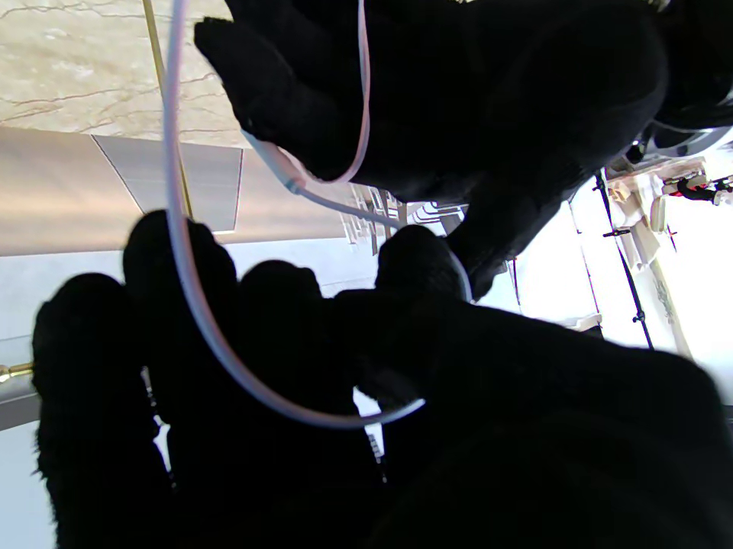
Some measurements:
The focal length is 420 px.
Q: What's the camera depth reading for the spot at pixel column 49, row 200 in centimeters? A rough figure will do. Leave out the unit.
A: 44
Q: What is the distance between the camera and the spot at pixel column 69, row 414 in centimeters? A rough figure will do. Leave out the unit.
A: 8
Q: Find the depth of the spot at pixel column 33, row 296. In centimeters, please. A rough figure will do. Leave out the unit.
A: 41
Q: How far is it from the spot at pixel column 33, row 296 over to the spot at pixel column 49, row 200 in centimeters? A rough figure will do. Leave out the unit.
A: 11
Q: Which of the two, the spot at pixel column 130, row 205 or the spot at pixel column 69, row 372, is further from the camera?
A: spot at pixel column 130, row 205
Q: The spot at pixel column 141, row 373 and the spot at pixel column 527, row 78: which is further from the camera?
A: spot at pixel column 527, row 78
